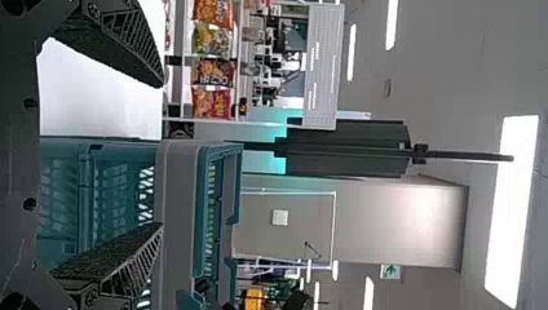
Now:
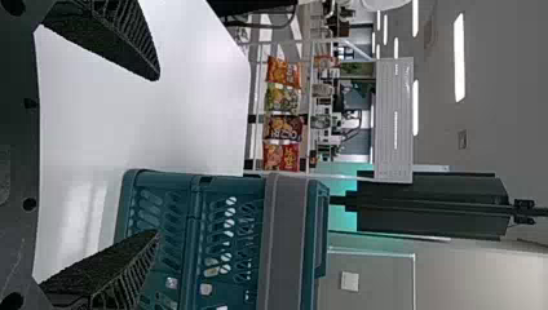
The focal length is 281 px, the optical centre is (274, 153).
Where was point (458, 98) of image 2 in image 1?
[387, 47]
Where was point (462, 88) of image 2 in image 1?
[392, 37]
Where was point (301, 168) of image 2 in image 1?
[233, 115]
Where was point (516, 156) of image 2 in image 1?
[426, 105]
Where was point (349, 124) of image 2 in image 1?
[289, 66]
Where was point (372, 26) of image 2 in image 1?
out of view
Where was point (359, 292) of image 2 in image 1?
[288, 226]
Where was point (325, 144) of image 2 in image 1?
[264, 86]
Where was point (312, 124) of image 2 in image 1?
[242, 71]
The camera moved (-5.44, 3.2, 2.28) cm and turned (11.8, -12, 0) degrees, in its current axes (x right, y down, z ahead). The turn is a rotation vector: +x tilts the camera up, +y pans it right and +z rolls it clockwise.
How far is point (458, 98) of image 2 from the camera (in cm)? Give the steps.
In image 1: (387, 47)
Lens distortion: small
Corrected for the turn = (387, 47) rotated by (-11.8, 12, 0) degrees = (454, 101)
Disparity in x = 454 - 458 = -4 px, too small to triangulate
Depth by eye ≈ 410.3 cm
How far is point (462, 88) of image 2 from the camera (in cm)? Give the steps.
In image 1: (392, 37)
Lens distortion: small
Corrected for the turn = (392, 37) rotated by (-11.8, 12, 0) degrees = (458, 91)
Disparity in x = 458 - 462 = -4 px, too small to triangulate
Depth by eye ≈ 399.5 cm
